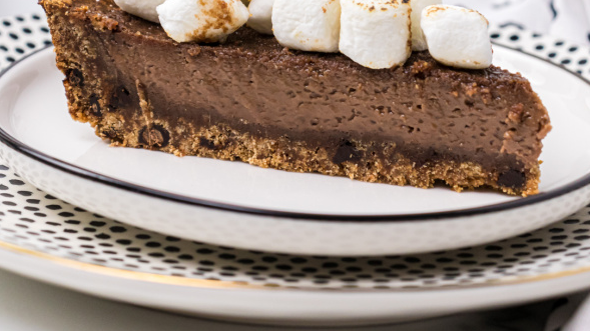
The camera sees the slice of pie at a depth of 301 millimeters.
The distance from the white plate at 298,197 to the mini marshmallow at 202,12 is 43 millimeters.
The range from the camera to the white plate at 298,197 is 287 millimeters.
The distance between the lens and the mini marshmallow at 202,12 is 291 millimeters.
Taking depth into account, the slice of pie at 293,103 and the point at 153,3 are 37 millimeters apart.
